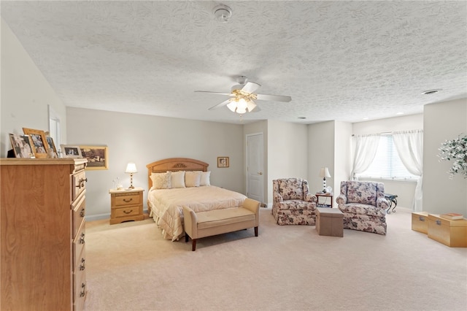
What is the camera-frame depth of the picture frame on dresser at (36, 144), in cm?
192.1
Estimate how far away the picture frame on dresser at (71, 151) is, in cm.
255.7
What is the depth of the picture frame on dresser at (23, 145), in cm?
168.6
